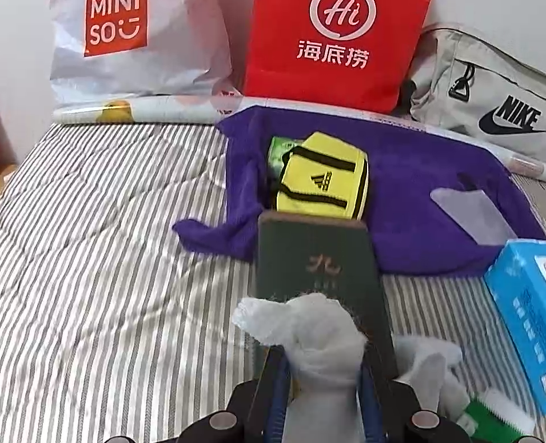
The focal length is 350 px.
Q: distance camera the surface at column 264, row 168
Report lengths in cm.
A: The surface at column 264, row 168 sits about 32.4 cm away.
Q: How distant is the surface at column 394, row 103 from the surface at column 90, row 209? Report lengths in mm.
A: Straight line: 431 mm.
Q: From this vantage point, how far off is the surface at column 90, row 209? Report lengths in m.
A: Its depth is about 0.314 m.
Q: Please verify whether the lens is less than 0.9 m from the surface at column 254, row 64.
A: Yes
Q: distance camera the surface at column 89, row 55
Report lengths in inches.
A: That's 14.0 in.
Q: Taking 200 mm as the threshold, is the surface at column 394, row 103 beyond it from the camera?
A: Yes
